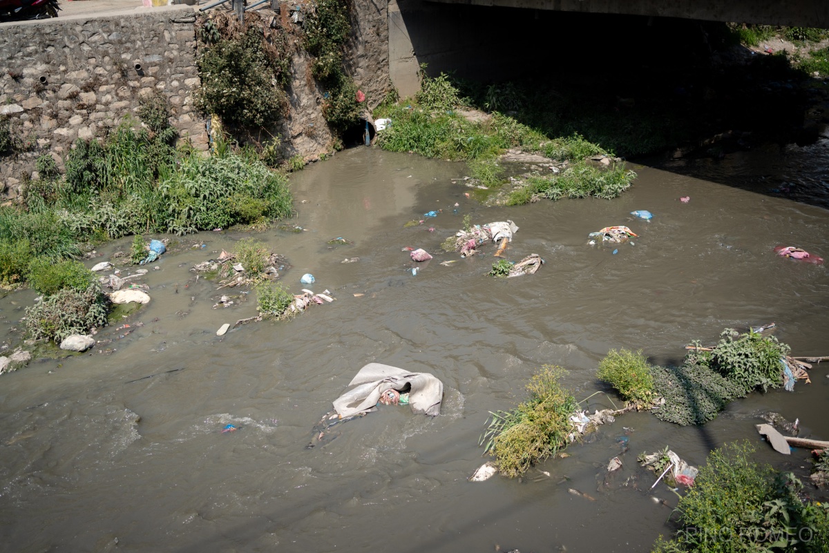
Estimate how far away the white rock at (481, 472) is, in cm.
510.5
